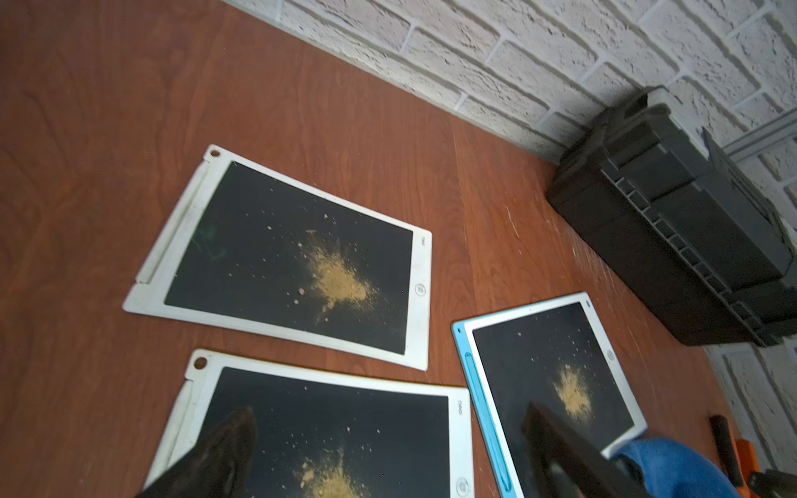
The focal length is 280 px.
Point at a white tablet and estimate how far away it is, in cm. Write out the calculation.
Position in the image: (326, 413)
Opposite edges: (170, 415), (472, 460)
Size in pixels = sqrt((472 - 170)**2 + (460 - 415)**2) = 305 px
Physical size ~ 25.2 cm
Distance from the camera = focal length * physical size / size in pixels = 280 * 25.2 / 305 = 23.1 cm
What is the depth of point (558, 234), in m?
0.485
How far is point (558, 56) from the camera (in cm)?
45.1
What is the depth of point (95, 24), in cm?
27.4
